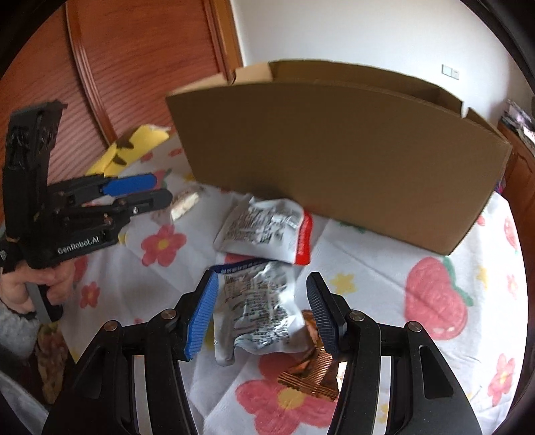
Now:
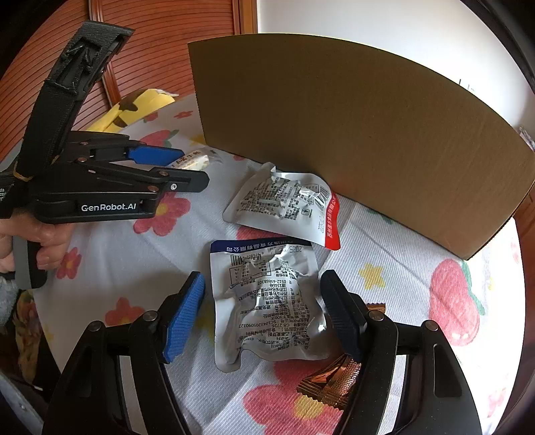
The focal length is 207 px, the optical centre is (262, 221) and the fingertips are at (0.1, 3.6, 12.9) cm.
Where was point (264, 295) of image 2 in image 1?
[250, 304]
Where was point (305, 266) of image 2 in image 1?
[283, 279]
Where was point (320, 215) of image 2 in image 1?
[291, 236]
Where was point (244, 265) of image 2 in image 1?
[234, 283]
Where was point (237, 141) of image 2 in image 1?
[221, 175]
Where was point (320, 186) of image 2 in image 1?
[292, 210]
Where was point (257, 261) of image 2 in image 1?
[245, 278]
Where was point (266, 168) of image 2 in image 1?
[246, 199]
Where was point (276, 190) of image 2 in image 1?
[252, 220]
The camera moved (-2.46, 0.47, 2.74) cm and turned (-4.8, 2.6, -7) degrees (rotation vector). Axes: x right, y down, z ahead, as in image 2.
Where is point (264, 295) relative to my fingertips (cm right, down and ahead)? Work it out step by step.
In image 1: (250, 304)
Lens distortion: too large to triangulate
Depth ≈ 10.0 cm
Right of the camera = (x - centre x) * depth / focal length = (264 - 262) * 10.0 / 207 = 0.1 cm
Down from the camera = (y - centre y) * depth / focal length = (295 - 221) * 10.0 / 207 = 3.6 cm
Offset = (right, down, depth) - fingertips = (0.1, 3.6, 10.0) - (0.1, 3.6, 12.9) = (0.0, 0.0, -2.9) cm
Between the fingers? maybe
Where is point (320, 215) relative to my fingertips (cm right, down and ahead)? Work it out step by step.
In image 1: (291, 236)
Lens distortion: small
Corrected for the turn = (291, 236) rotated by (4.8, -2.6, 7) degrees = (280, 221)
Disparity in x = 280 - 320 = -40 px
Pixels from centre = 280 - 262 = 18 px
Depth = (focal length * move right - pixels from centre * move ahead) / disparity = (207 * (-2.46) - 18 * 2.74) / (-40) = (-509.22 - 49.32) / (-40) = -558.54 / (-40) = 14.0 cm
Right of the camera = (x - centre x) * depth / focal length = (320 - 262) * 14.0 / 207 = 3.9 cm
Down from the camera = (y - centre y) * depth / focal length = (215 - 221) * 14.0 / 207 = -0.4 cm
Offset = (right, down, depth) - fingertips = (3.9, -0.4, 14.0) - (0.1, 3.6, 12.9) = (3.8, -4.0, 1.1) cm
Between the fingers? no
